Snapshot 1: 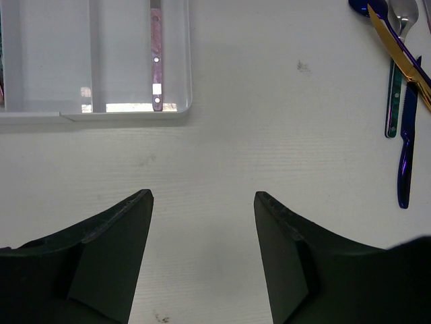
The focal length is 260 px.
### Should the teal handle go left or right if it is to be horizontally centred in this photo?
left

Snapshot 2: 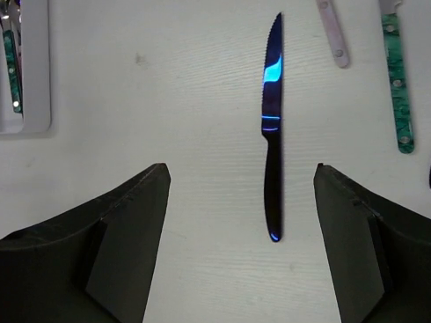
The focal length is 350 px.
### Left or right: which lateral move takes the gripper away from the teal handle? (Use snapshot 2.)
left

